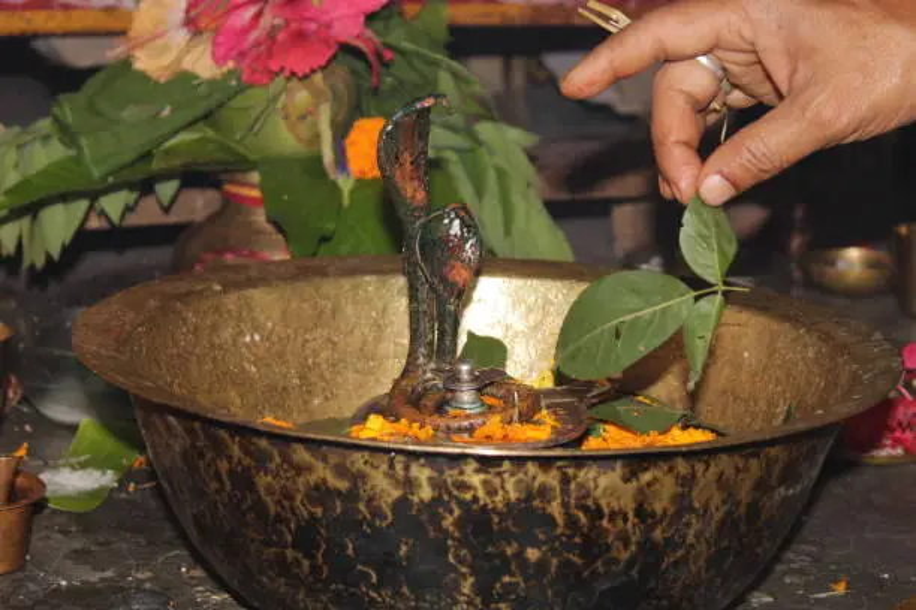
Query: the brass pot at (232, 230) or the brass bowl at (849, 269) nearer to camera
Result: brass pot
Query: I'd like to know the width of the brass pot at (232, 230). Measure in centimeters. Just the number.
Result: 5.6
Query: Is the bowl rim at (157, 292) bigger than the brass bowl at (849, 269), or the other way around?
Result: bowl rim
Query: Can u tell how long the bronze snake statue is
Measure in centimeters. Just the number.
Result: 13.2
